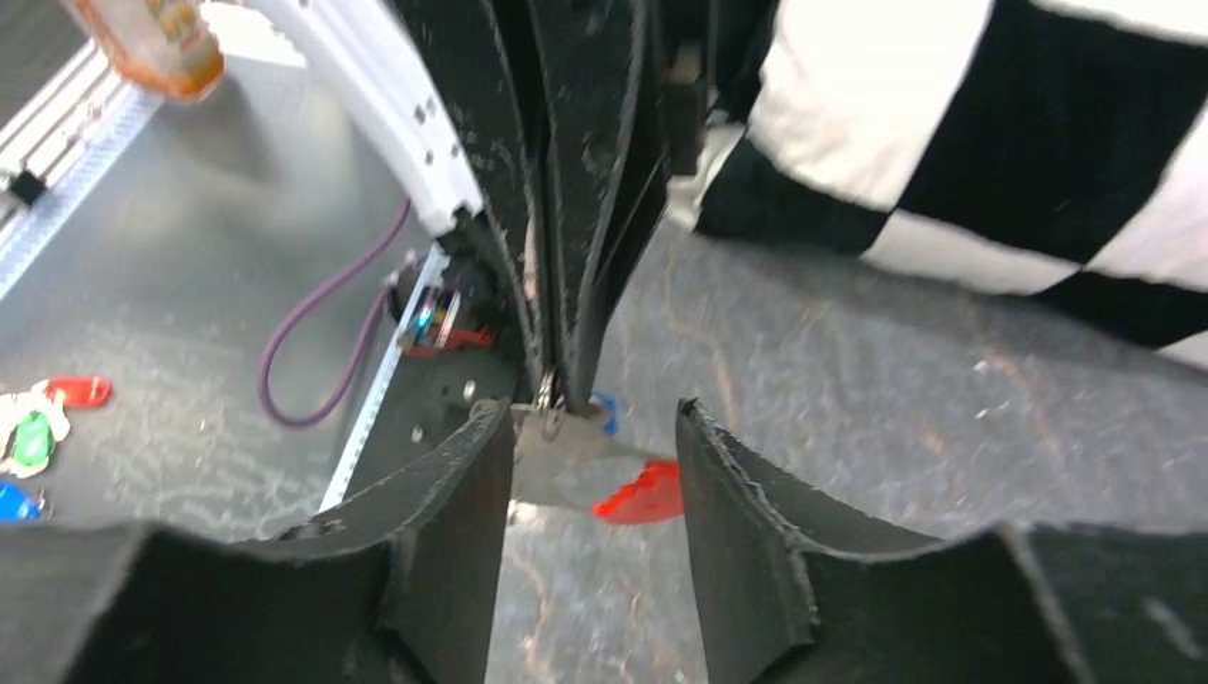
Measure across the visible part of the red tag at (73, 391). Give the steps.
True size ≈ 4.9 cm
Edges: (44, 391), (110, 391)
Size in pixels = 110 - 44 = 66 px
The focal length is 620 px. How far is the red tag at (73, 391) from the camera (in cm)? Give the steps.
Depth = focal length * true size / size in pixels = 620 * 4.9 / 66 = 46.0 cm
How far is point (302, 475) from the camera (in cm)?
46.7
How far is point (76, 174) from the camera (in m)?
0.59
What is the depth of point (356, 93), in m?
0.37
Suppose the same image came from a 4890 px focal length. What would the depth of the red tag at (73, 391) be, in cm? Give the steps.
Depth = focal length * true size / size in pixels = 4890 * 4.9 / 66 = 363.0 cm
